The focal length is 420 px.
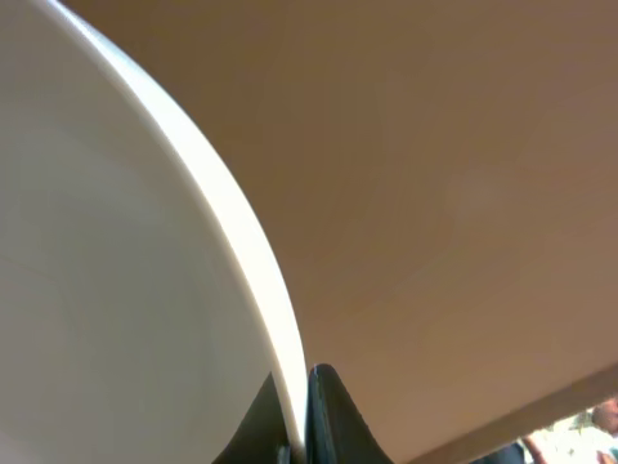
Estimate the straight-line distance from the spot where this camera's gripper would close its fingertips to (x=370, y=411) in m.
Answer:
0.589

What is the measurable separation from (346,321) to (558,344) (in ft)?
0.893

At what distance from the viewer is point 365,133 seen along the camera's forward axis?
440 millimetres

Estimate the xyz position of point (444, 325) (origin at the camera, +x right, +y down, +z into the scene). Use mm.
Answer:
(171, 118, 530)

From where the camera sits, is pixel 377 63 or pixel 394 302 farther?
pixel 394 302

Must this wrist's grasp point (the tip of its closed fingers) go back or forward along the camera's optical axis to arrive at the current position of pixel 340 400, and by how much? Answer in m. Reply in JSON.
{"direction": "back", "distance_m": 0.021}

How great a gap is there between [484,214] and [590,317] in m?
0.205

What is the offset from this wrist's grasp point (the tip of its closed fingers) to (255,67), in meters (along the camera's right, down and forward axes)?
(-0.052, -0.202, 0.328)

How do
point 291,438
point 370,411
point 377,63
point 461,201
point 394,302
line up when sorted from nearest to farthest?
point 291,438
point 377,63
point 461,201
point 394,302
point 370,411

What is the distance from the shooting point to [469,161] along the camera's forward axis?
43.7 cm

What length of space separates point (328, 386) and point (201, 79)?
0.421 m

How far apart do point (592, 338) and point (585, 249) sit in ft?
0.461

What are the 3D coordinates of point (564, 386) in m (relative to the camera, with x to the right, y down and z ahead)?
(0.350, 0.211, 0.576)

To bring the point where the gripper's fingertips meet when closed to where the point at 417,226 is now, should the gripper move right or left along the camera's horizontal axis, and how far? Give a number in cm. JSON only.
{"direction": "right", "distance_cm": 12.5}

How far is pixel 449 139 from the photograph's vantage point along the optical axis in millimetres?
430

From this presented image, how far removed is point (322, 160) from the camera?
0.458 metres

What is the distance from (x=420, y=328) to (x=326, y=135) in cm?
27.2

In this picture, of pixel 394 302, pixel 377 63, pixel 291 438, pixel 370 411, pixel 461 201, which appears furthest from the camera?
pixel 370 411

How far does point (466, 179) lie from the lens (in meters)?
0.447

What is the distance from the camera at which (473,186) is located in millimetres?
448

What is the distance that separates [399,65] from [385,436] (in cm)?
54.3

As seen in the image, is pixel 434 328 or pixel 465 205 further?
pixel 434 328

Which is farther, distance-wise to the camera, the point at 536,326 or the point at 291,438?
the point at 536,326

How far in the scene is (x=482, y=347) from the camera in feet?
1.786

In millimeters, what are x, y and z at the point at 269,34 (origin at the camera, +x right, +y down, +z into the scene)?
(-38, -193, 405)

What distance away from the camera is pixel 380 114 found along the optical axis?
1.406ft

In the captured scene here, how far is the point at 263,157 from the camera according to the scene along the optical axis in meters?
0.465
